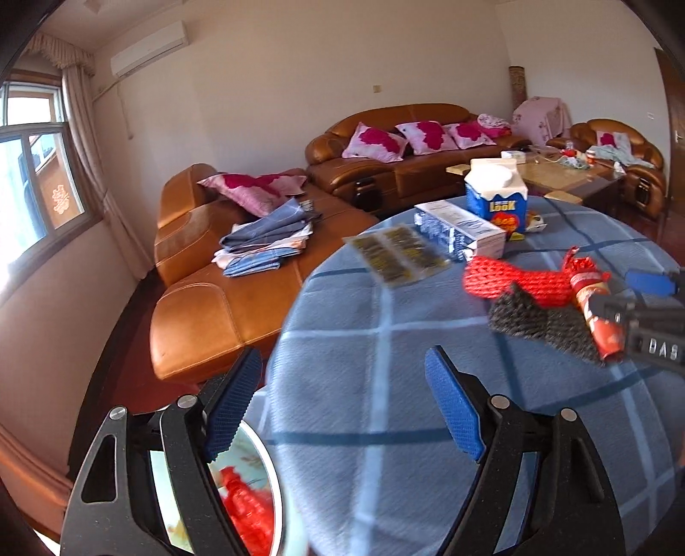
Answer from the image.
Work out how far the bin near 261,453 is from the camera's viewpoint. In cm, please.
Maybe 16.3 cm.

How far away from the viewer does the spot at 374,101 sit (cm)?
I'd estimate 232.3 cm.

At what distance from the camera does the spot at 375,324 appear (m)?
0.242 m, roughly.

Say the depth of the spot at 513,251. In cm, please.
It's about 28.8 cm away.

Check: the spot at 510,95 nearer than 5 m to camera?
Yes.

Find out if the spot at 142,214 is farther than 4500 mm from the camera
No.

